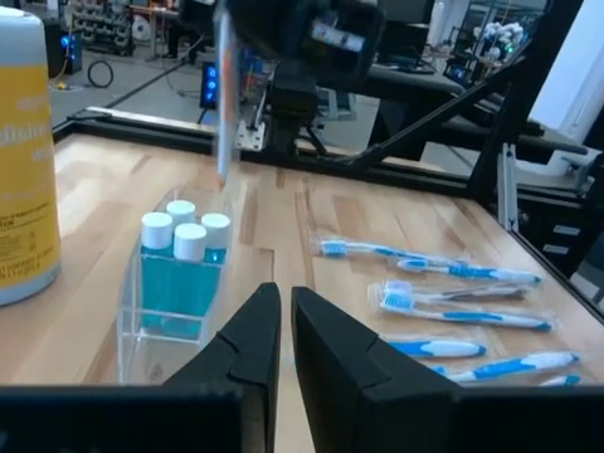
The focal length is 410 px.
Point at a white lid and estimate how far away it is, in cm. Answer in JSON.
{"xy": [190, 233], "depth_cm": 29.1}
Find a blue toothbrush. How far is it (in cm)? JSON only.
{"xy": [398, 302], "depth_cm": 40.1}
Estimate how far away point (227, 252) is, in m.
0.312
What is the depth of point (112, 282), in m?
0.382
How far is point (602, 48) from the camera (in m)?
2.940
